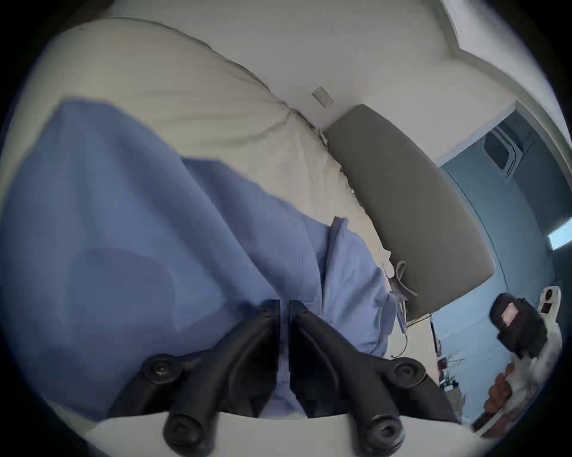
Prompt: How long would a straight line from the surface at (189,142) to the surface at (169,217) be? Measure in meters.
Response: 0.096 meters.

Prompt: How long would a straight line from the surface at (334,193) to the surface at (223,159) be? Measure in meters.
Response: 0.390 meters.

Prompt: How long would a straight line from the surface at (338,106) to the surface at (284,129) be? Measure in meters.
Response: 1.083 meters.

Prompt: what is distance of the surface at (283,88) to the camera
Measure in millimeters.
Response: 964 millimeters.

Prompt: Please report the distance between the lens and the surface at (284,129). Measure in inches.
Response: 18.5 inches.

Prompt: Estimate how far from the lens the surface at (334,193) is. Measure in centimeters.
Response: 50.0 centimeters.

